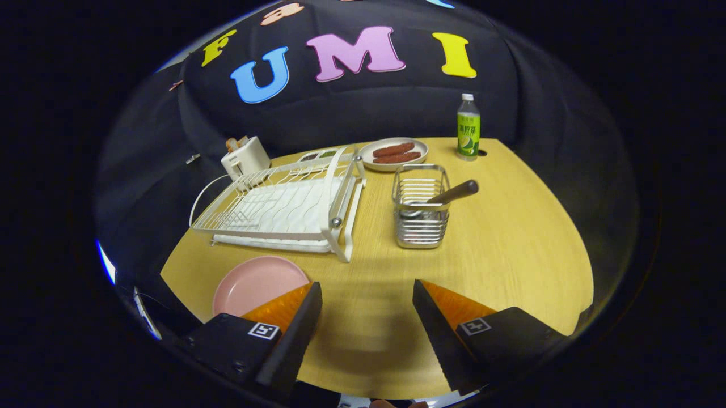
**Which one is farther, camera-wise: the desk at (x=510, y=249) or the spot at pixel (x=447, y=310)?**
the desk at (x=510, y=249)

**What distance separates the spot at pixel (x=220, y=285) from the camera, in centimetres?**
21.9 cm

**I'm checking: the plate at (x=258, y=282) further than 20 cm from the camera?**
yep

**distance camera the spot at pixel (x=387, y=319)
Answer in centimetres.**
18.8 cm

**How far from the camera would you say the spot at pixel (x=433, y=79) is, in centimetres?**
50.3 cm

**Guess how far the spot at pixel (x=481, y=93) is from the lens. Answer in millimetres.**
506 mm

